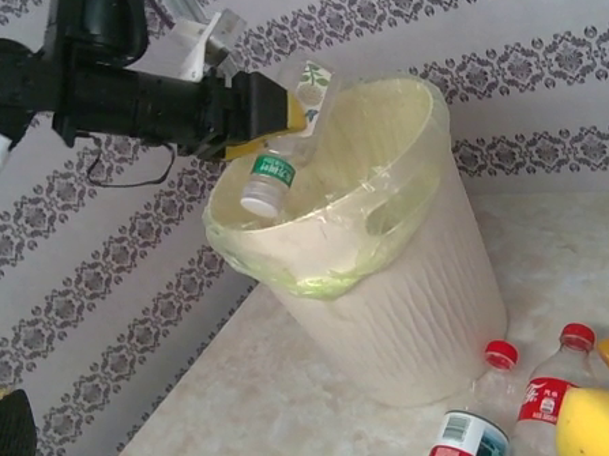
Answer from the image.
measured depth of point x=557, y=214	74.5 centimetres
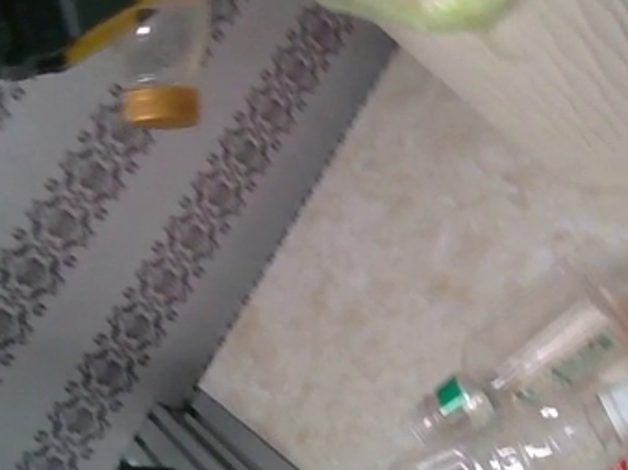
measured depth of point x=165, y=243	84.6 centimetres
